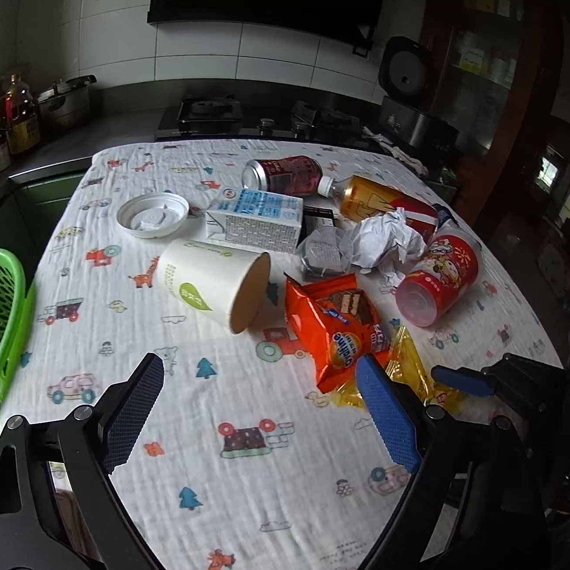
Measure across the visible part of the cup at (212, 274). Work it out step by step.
Physical span ≈ 5.8 cm
Edges: (206, 315), (217, 245)
Apparent span = √((217 - 206)² + (315 - 245)²) = 71 px
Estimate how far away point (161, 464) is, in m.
0.152
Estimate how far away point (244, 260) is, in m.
0.203
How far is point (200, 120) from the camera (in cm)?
70.3
